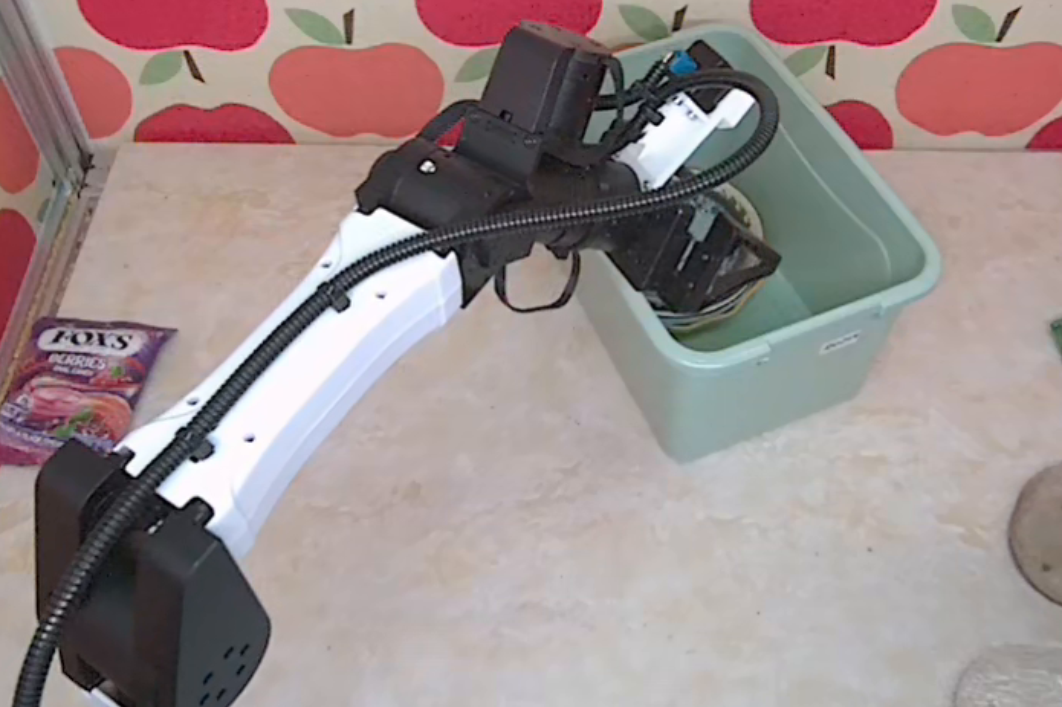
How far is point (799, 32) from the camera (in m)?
1.160
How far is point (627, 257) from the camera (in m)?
0.707
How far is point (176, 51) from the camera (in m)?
1.169
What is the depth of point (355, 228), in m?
0.566
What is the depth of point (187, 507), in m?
0.472
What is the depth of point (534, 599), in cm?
91.7
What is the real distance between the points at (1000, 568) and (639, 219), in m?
0.488
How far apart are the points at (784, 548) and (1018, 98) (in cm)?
59.3
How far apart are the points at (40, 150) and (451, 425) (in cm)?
58.5
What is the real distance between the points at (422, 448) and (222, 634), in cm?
52.6
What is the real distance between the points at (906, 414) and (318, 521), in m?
0.537
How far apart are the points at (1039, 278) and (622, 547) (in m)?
0.522
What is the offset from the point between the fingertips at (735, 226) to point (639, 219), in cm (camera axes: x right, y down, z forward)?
-7.3, -0.2, -8.1
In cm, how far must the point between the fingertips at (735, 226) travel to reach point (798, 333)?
13.4
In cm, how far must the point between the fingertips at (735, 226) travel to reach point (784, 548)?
32.7
